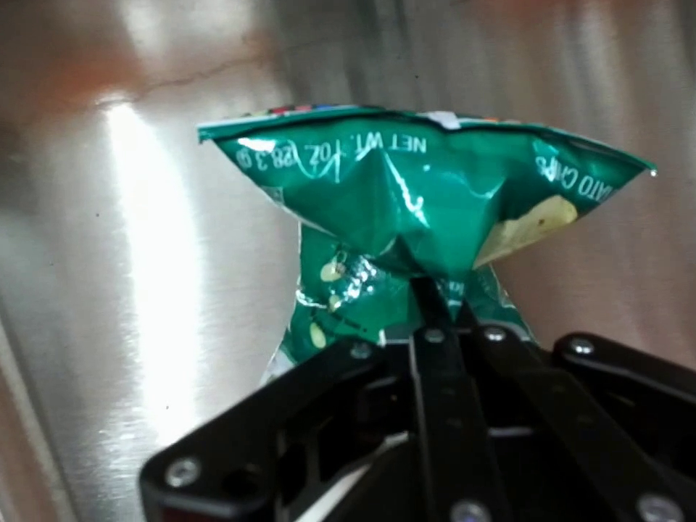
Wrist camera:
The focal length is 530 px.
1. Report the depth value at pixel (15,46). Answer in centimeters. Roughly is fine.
20 cm
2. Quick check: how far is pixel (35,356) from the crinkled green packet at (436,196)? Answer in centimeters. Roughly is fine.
19 cm
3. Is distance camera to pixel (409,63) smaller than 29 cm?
Yep
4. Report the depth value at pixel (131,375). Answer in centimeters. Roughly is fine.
23 cm
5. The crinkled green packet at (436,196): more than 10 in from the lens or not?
Nope
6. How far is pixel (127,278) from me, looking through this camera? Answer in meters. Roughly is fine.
0.22 m
